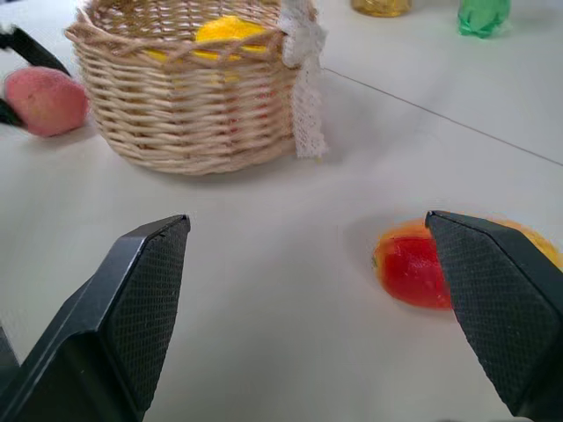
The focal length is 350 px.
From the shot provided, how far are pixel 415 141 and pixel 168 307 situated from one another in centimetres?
28.3

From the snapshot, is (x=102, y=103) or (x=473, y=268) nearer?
(x=473, y=268)

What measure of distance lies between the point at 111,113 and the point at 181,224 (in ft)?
0.63

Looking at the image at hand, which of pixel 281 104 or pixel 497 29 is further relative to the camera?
pixel 497 29

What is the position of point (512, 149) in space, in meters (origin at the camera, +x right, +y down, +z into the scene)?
(0.206, -0.054, 0.300)

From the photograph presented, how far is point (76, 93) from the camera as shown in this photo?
0.31 meters

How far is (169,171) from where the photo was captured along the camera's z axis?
0.26 m

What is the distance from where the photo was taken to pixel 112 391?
6.1 centimetres

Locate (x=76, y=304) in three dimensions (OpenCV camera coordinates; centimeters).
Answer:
(-3.5, 1.6, 6.0)

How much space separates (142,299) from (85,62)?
0.22 m

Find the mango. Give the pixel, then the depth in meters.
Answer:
(414, 268), 0.175 meters

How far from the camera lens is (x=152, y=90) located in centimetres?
21.8

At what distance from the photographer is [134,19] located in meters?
0.32

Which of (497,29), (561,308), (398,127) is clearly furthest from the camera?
(497,29)

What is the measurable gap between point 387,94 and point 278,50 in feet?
0.62

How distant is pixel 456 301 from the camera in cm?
8.8

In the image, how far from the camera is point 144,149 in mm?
251

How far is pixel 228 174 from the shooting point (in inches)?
10.78
